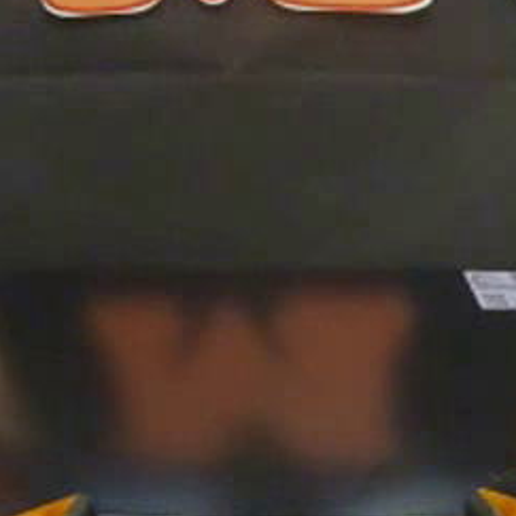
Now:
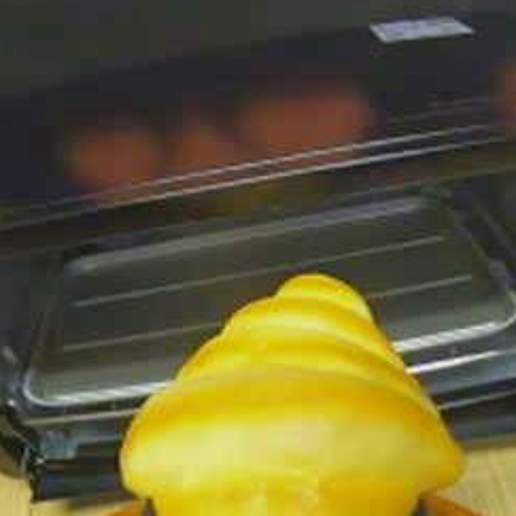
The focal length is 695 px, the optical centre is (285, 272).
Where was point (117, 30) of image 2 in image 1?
[179, 170]
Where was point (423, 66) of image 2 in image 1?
out of view
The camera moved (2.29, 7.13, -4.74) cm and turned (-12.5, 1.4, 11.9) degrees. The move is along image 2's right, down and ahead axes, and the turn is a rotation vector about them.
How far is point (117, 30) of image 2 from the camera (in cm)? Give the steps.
In image 1: (179, 170)
Lens distortion: too large to triangulate
Estimated depth ≈ 83.8 cm
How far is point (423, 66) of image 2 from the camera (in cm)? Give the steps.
In image 1: out of view, so can't triangulate
Estimated depth ≈ 31.4 cm
